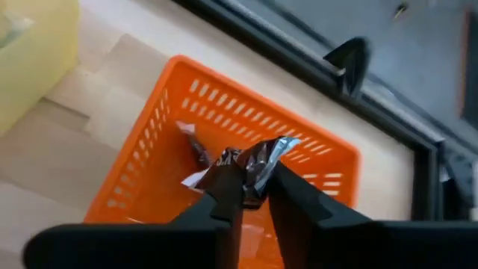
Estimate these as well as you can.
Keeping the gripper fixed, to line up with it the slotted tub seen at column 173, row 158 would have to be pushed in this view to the right.
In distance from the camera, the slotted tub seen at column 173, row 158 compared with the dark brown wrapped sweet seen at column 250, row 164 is farther.
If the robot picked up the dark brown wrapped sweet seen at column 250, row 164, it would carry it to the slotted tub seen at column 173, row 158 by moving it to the left in the frame.
